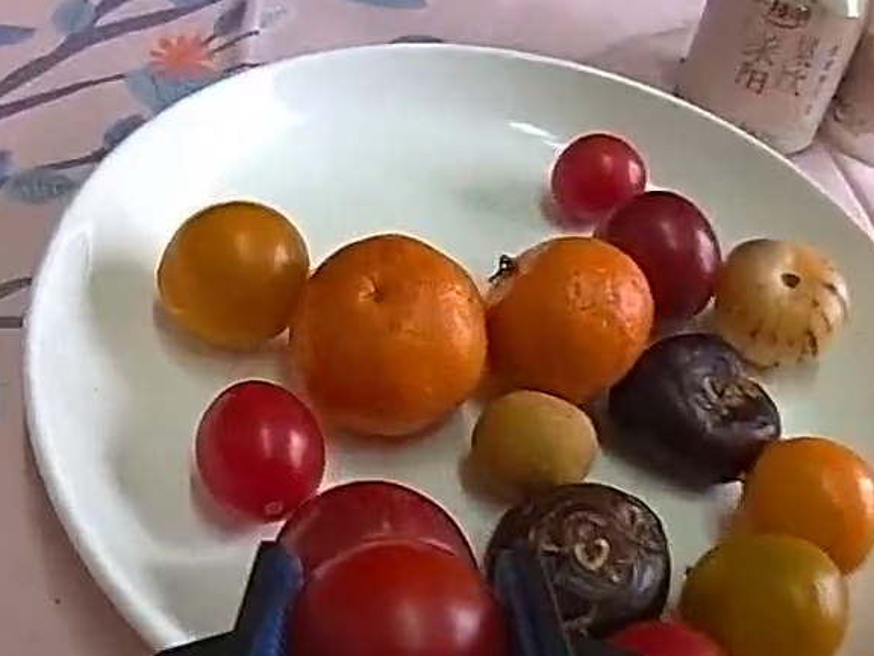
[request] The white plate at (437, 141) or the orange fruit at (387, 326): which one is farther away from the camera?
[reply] the white plate
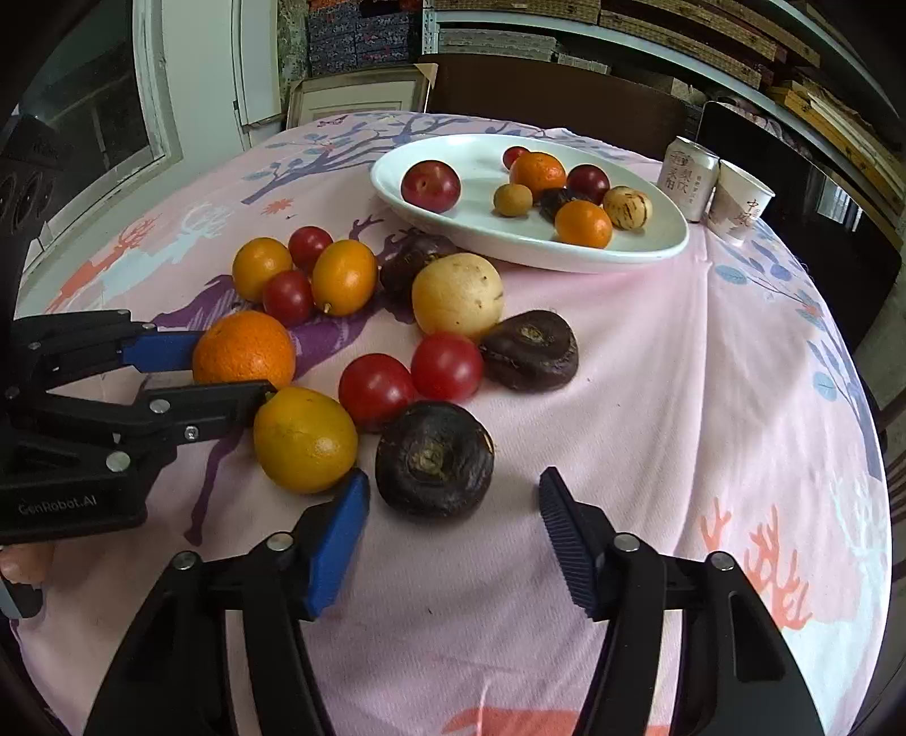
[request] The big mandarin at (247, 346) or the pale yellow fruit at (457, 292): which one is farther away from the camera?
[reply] the pale yellow fruit
